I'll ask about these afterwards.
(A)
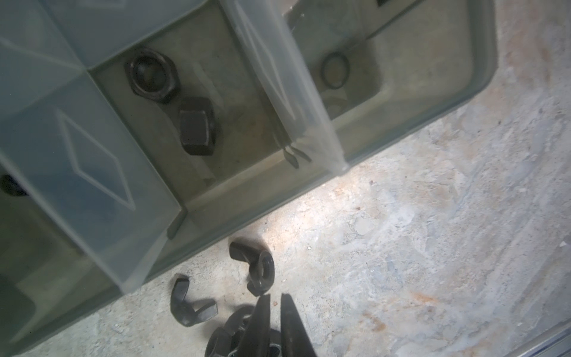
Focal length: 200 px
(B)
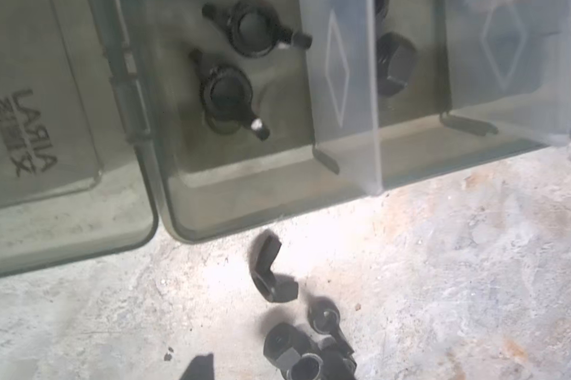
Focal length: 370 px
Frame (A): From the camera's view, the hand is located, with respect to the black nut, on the right.
